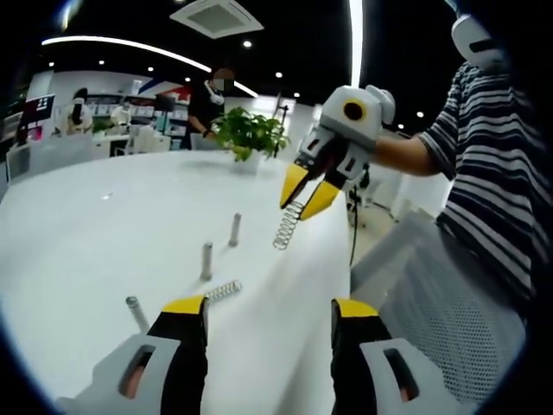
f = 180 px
The range from the camera to pixel [162, 103] is 2.57 meters.
The distance of pixel [193, 146] from pixel [397, 210] is about 4.54 meters.
The camera depth at pixel [276, 296] is 0.23 meters.
Looking at pixel [336, 252] and pixel [397, 210], what sits nearer the lens is pixel [336, 252].
The camera depth at pixel [193, 146] is 1.33 meters.
Going straight from pixel [261, 101] to pixel [336, 252] covers 5.37 meters.
Out of pixel [261, 101] and pixel [362, 247], the one further from the camera is pixel [261, 101].
